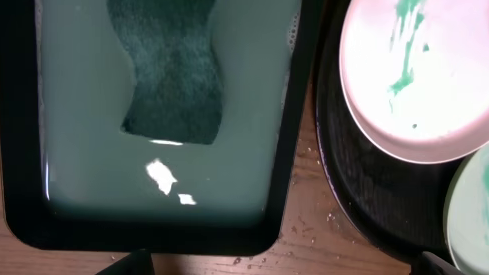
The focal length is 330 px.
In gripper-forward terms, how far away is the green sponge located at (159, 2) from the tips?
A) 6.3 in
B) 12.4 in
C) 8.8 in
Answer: A)
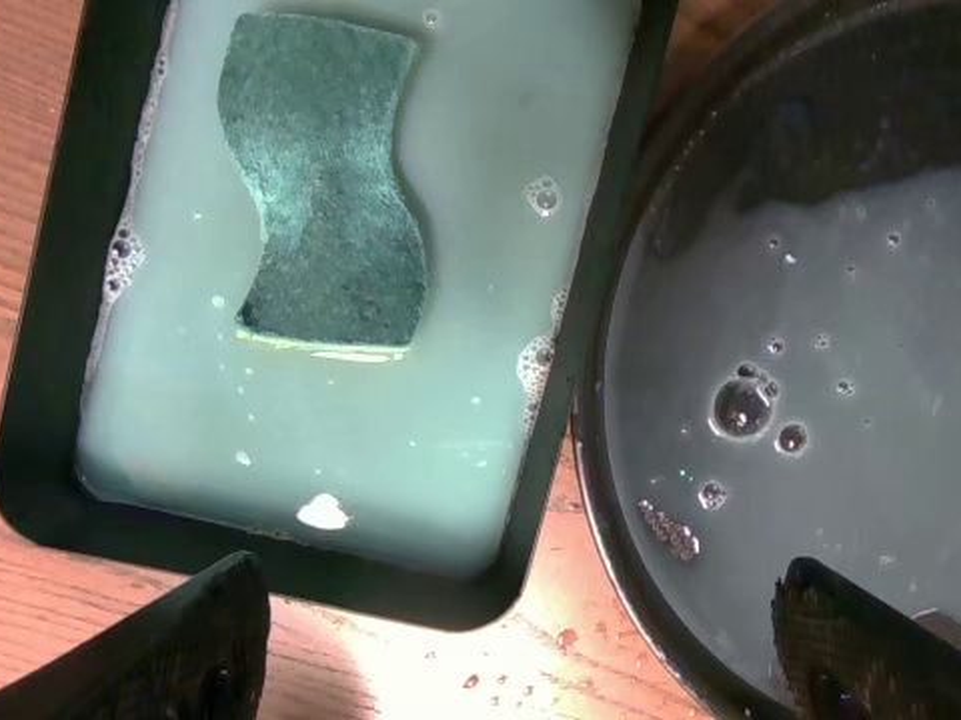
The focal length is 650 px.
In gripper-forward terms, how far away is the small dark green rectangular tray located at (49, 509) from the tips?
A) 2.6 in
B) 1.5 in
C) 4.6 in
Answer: C)
